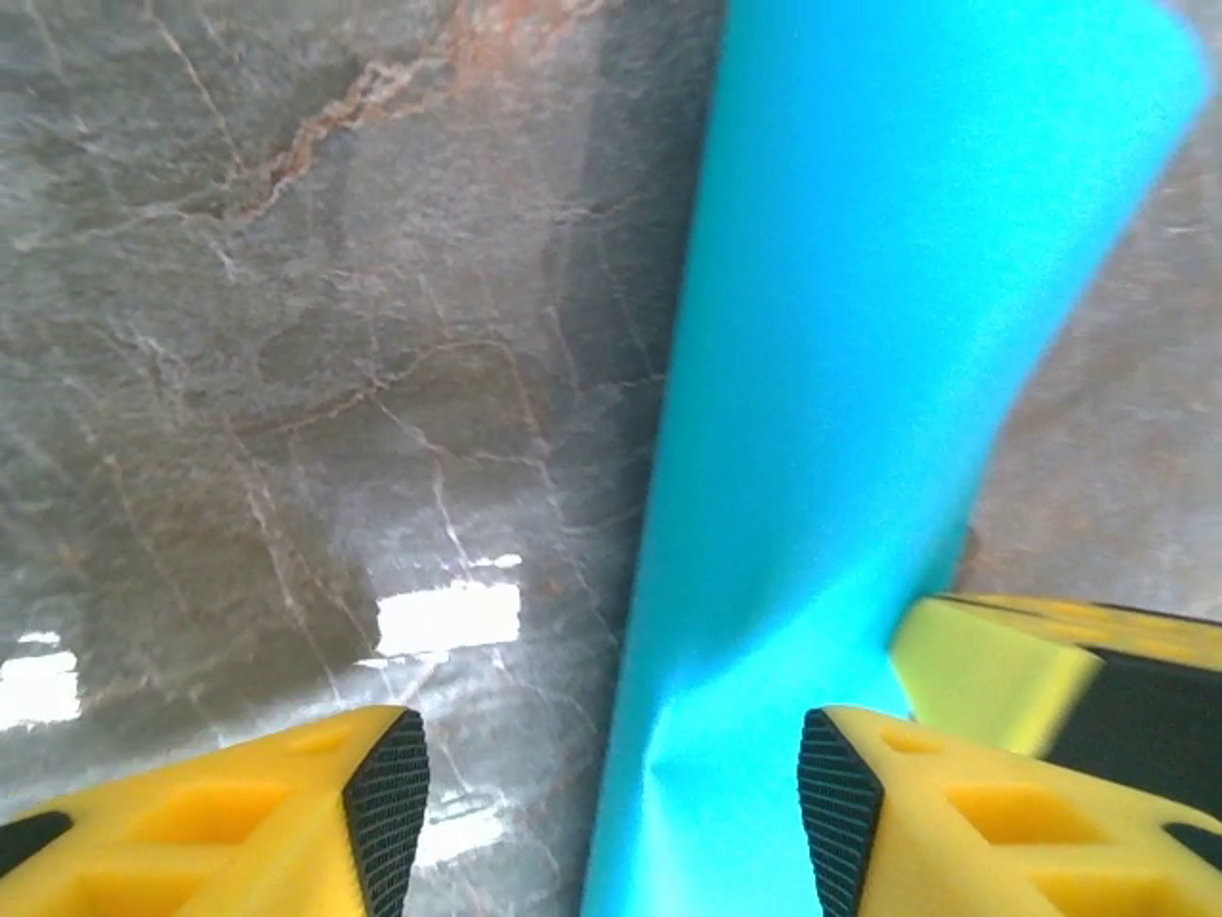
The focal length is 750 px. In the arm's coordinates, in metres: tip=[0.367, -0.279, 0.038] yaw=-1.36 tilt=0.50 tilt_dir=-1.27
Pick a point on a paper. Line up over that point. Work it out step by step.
Paper: pixel (898, 344)
Where the gripper would land: (537, 637)
Offset right in the picture: about 0.062 m
Offset up in the picture: about 0.038 m
Picture right, in the arm's axes = (cos(yaw), sin(yaw)) = (cos(-1.36), sin(-1.36)) = (0.209, -0.978)
Picture up, in the arm's axes = (-sin(yaw), cos(yaw)) = (0.978, 0.209)
Move = offset right * picture right + offset up * picture up = 0.062 * (0.209, -0.978) + 0.038 * (0.978, 0.209) = (0.050, -0.053) m
New position = tip + move = (0.367, -0.279) + (0.050, -0.053) = (0.417, -0.332) m
Distance to move = sqrt(0.050^2 + (-0.053)^2) = 0.073 m
Lined up to begin with (within 0.02 m)? 0.073 >= 0.02, so no
